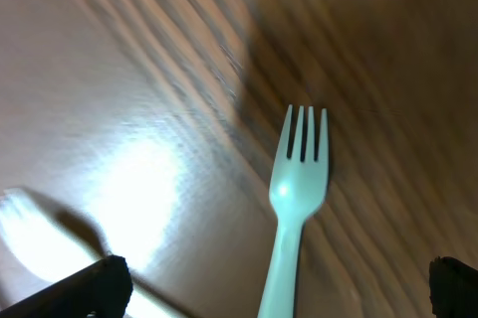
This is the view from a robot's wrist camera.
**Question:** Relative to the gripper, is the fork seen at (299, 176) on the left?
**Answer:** No.

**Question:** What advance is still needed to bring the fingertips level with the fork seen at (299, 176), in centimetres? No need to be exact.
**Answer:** Looks like 6 cm.

